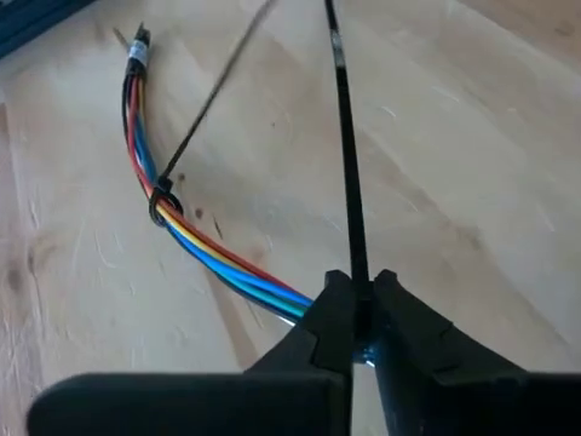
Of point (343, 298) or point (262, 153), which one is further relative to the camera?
point (262, 153)

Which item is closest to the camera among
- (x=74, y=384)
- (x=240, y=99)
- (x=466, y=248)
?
(x=74, y=384)

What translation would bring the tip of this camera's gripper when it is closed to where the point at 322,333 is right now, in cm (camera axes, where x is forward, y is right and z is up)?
(-4.0, -1.4, 0.0)

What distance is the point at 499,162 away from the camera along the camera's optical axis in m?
0.151

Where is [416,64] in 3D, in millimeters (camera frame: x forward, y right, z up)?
(190, 63, 76)

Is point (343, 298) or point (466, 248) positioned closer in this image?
point (343, 298)

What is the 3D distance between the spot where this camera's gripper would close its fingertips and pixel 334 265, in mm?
47

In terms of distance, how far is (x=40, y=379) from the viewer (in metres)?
0.176

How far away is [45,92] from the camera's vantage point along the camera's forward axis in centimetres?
28.9

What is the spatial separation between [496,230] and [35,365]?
0.662ft

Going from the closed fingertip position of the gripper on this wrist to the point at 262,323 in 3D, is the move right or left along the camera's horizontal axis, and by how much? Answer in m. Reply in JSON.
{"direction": "left", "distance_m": 0.031}

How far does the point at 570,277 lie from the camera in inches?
4.86

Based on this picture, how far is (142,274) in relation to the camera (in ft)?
0.608

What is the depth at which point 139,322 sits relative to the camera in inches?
6.81

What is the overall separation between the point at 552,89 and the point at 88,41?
308 mm

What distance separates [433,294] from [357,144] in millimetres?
78

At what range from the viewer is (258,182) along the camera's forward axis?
18.8 cm

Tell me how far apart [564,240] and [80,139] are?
0.260 m

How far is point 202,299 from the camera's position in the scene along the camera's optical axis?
0.168m

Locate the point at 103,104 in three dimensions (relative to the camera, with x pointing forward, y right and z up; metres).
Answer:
(0.260, -0.118, 0.072)

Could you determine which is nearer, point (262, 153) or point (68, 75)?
point (262, 153)

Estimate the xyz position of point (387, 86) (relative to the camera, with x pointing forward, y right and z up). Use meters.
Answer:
(0.189, 0.048, 0.065)

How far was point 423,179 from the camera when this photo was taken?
6.29 inches

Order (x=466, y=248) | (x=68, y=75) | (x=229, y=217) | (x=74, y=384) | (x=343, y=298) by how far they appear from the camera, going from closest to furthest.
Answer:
(x=74, y=384), (x=343, y=298), (x=466, y=248), (x=229, y=217), (x=68, y=75)

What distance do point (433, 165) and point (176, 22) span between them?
0.215 m

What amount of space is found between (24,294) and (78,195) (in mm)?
57

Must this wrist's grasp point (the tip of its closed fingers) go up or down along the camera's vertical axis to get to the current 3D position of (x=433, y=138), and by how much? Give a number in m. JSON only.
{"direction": "up", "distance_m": 0.055}
